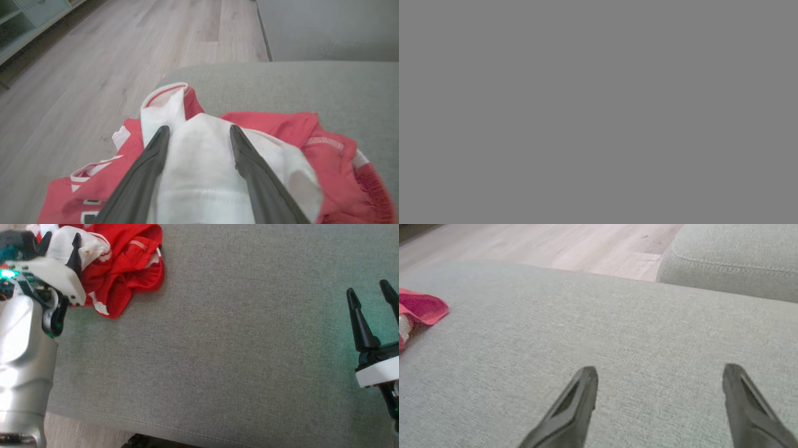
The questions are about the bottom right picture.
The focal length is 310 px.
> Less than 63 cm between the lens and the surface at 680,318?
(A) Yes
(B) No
A
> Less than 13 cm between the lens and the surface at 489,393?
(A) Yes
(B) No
B
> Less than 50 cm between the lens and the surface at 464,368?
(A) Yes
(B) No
A
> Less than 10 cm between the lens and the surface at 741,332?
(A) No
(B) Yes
A
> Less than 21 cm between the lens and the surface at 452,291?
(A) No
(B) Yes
A
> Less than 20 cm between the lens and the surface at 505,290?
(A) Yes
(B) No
B
